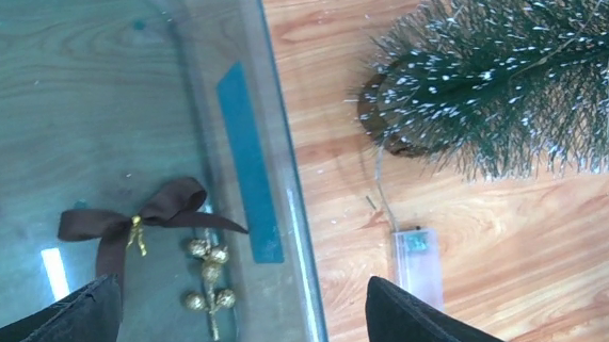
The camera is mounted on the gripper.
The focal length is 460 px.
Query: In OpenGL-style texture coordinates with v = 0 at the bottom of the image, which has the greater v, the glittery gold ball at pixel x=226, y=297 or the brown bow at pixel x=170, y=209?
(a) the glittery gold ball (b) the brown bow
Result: b
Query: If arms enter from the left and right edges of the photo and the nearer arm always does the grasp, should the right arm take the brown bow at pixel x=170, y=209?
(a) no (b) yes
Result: a
